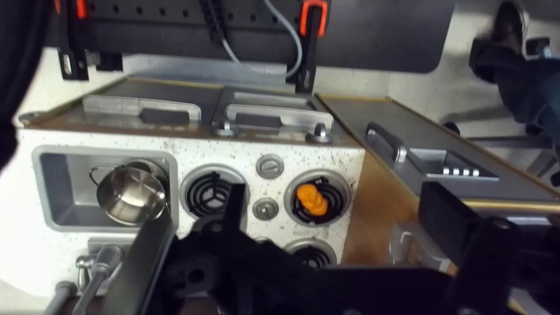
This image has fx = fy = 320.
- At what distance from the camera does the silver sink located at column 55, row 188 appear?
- around 61.9 centimeters
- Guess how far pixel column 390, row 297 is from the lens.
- around 8.4 centimeters
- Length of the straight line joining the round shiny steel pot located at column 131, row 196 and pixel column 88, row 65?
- around 27.1 centimeters
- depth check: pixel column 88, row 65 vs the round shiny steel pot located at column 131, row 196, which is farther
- the round shiny steel pot located at column 131, row 196
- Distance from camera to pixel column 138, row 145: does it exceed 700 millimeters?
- no
